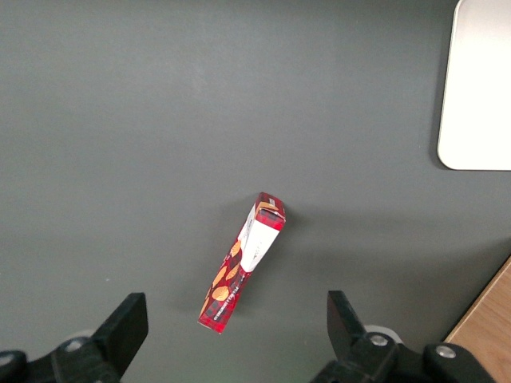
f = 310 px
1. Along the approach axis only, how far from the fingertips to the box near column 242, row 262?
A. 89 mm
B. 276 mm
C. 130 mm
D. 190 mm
B
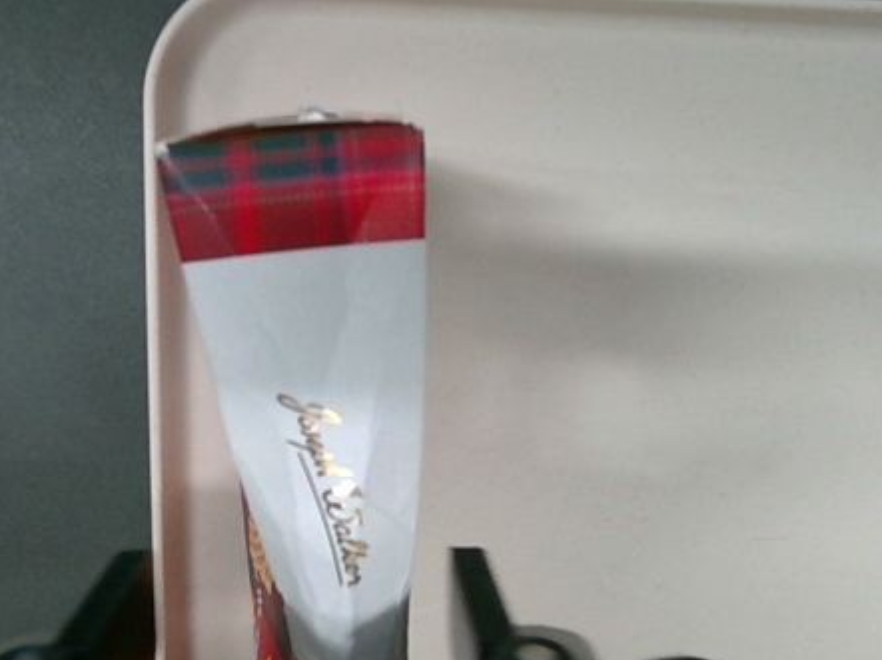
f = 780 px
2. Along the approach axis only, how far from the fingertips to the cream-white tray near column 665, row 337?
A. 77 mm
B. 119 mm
A
